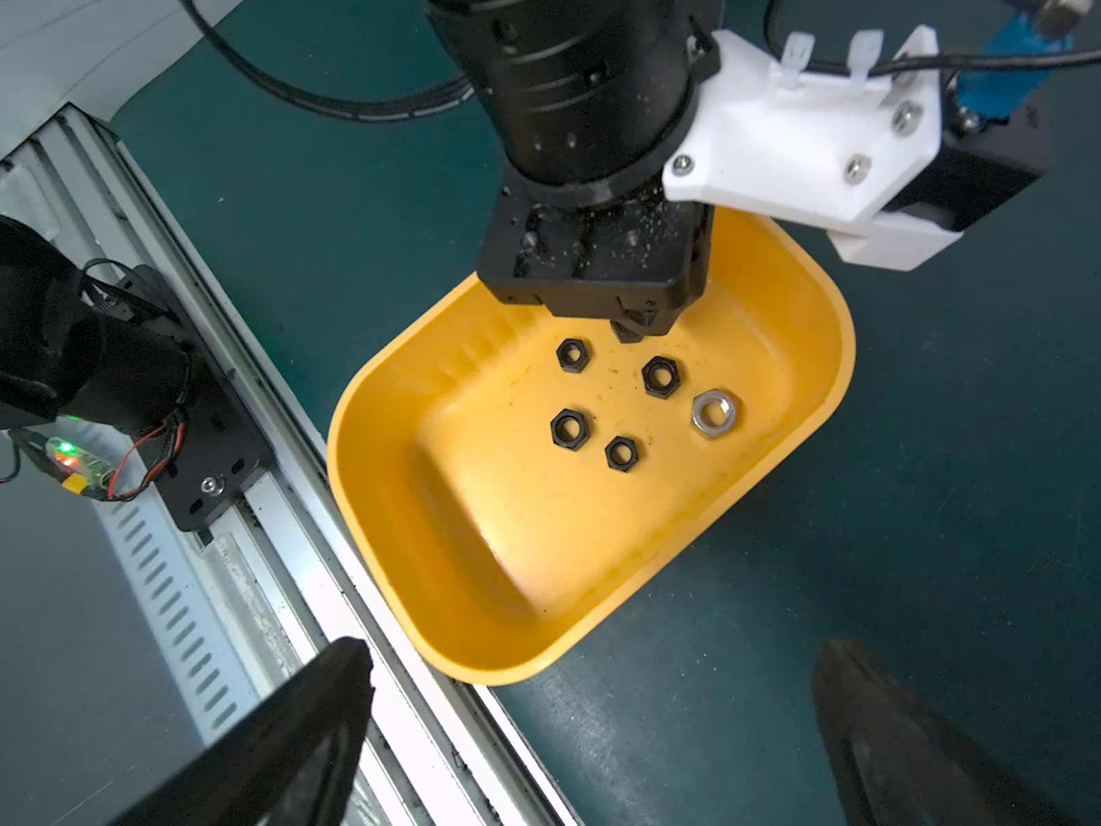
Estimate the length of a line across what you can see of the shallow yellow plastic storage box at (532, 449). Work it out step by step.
Actual size ~ 24.8 cm
Opposite edges: (378, 583), (783, 232)
Size in pixels = sqrt((783 - 378)**2 + (583 - 232)**2) = 536 px
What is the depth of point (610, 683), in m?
0.25
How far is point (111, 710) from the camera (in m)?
0.28
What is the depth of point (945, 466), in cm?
25.3
